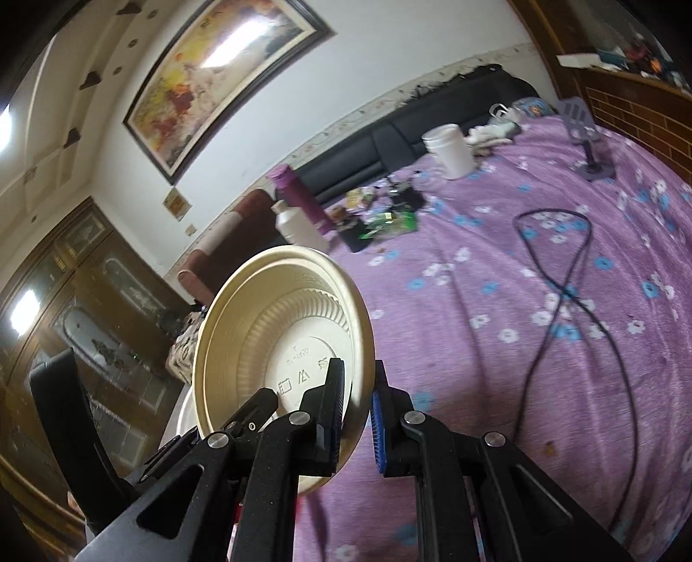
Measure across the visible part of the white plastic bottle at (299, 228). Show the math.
Real size: about 6.7 cm
Edges: (286, 240), (309, 221)
Apparent size = sqrt((309 - 286)^2 + (240 - 221)^2) = 30 px
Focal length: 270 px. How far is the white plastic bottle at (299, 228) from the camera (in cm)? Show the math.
Distance from the camera = focal length * real size / apparent size = 270 * 6.7 / 30 = 60.3 cm
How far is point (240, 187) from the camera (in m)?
1.950
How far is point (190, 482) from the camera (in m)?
0.050
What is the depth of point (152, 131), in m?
1.540
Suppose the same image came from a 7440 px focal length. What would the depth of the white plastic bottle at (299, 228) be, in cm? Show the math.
Distance from the camera = focal length * real size / apparent size = 7440 * 6.7 / 30 = 1661.6 cm
